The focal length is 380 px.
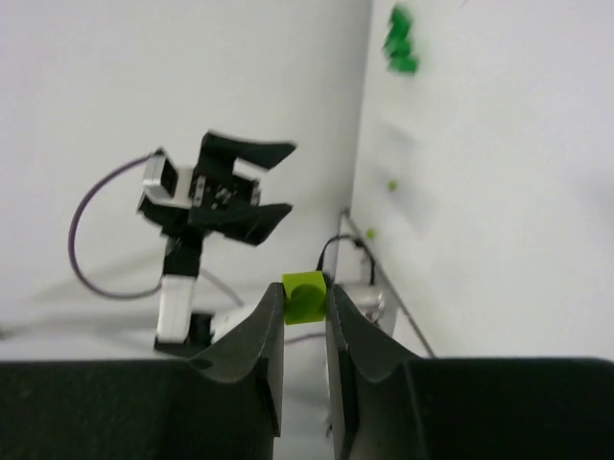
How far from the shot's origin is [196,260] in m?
0.595

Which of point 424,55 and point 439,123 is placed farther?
point 424,55

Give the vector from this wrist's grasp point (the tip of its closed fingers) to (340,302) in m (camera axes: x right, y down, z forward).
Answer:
(0.011, 0.000, -0.030)

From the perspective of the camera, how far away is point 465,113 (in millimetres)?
470

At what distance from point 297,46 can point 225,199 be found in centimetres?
52.5

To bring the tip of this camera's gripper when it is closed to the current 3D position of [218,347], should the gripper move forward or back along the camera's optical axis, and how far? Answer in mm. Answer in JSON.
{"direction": "back", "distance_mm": 64}

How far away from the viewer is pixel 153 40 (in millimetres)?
807

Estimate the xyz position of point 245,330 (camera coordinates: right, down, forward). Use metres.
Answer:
(-0.017, 0.024, 0.095)

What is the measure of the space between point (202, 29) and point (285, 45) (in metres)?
0.182

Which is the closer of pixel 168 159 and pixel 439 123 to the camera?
pixel 168 159

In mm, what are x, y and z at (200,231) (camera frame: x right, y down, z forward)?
(-173, -5, 574)

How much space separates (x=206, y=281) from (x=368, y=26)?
0.799 metres

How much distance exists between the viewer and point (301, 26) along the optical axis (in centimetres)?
84.0

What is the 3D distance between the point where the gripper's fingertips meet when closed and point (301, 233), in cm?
94.2

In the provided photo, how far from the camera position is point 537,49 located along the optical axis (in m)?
0.353

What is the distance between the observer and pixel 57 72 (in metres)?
0.806

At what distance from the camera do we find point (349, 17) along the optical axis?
847 mm

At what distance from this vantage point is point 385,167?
2.424 ft

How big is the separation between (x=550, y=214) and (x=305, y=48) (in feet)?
2.301

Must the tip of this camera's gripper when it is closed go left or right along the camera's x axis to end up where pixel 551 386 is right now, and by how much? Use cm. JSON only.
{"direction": "right", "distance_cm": 2.3}

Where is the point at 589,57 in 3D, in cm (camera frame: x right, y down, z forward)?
(22.2, -14.3, 30.1)

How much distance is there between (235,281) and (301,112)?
525 mm

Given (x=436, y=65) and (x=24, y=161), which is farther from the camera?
(x=24, y=161)

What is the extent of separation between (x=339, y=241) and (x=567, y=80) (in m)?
0.776

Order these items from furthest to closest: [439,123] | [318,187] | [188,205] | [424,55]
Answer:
1. [318,187]
2. [424,55]
3. [439,123]
4. [188,205]

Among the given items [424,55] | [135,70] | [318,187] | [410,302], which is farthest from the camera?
[318,187]

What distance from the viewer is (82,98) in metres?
0.836
